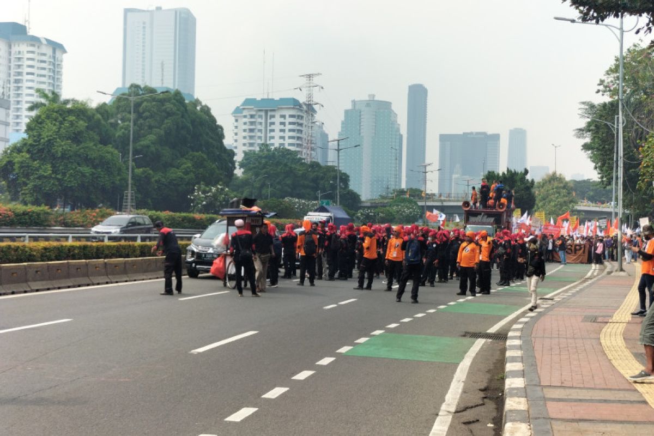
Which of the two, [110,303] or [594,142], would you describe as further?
[594,142]

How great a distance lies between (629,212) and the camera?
67.2 meters

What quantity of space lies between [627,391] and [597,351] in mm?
2959

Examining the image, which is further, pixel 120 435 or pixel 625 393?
pixel 625 393

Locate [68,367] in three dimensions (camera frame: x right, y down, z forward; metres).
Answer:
(-2.85, 1.65, 9.35)

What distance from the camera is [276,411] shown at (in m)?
7.54

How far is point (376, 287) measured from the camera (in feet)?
81.0

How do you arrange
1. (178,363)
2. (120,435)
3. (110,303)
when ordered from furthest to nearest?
1. (110,303)
2. (178,363)
3. (120,435)

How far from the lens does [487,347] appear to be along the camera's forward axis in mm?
12562

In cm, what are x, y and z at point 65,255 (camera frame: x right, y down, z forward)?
(-695, 100, 2245)

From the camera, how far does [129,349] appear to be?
427 inches

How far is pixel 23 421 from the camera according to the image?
22.4ft

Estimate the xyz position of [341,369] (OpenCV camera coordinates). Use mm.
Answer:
(171, 1794, 10039)

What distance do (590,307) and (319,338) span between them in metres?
8.46

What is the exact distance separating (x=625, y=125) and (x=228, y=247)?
4201 cm

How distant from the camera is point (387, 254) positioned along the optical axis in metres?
22.7

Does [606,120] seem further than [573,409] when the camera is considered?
Yes

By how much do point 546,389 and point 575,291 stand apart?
18158mm

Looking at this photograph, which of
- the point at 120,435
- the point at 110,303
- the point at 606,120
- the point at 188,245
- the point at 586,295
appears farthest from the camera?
the point at 606,120

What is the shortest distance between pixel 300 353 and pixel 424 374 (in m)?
1.87

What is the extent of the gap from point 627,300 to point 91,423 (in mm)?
17272

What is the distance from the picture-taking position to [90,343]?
11156 millimetres

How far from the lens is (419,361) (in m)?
10.9
